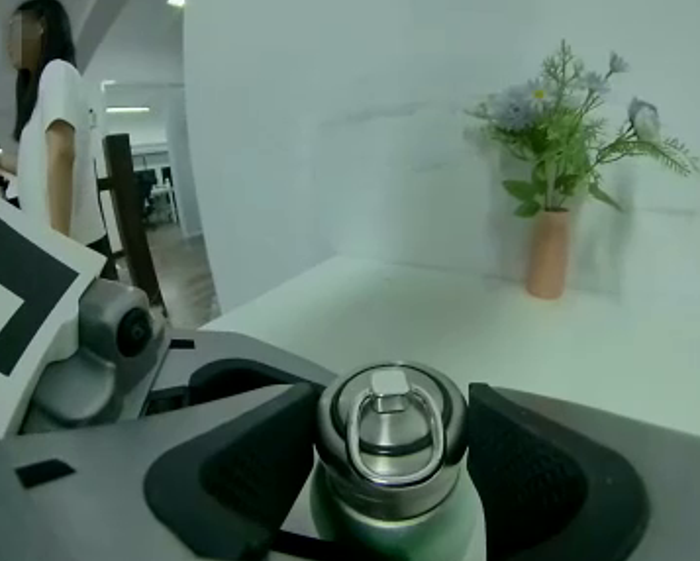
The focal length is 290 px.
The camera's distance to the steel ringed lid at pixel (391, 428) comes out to 0.08m.
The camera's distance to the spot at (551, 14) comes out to 0.25m.
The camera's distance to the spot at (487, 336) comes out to 0.33m.
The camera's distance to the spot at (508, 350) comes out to 0.30m.
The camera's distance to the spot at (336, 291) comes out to 0.48m.
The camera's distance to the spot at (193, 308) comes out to 2.34m.
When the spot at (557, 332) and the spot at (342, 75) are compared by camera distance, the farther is the spot at (342, 75).
